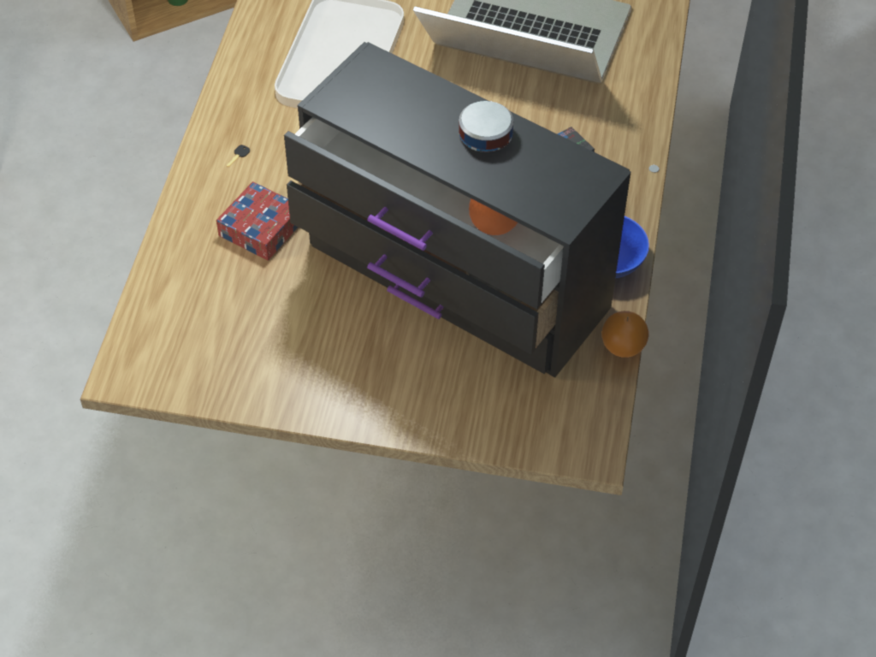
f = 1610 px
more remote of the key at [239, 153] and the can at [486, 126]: key
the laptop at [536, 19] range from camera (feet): 10.4
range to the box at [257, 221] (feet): 9.2
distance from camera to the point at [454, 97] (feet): 8.5
